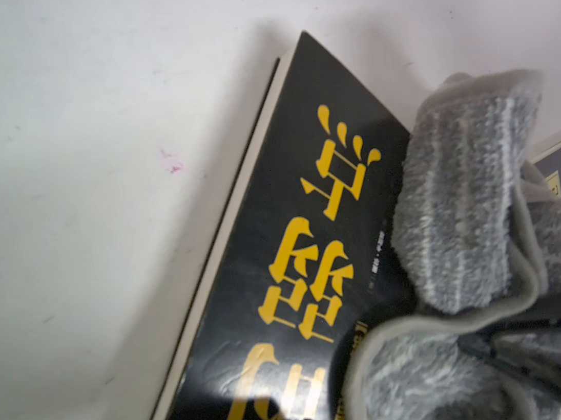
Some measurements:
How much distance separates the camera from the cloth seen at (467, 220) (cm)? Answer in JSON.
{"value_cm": 10.9}
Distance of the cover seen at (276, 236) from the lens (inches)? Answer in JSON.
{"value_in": 3.9}
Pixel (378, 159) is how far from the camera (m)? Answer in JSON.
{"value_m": 0.126}
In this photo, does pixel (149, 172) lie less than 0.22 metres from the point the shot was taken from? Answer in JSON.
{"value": true}
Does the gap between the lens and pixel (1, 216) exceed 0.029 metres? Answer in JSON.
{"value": true}
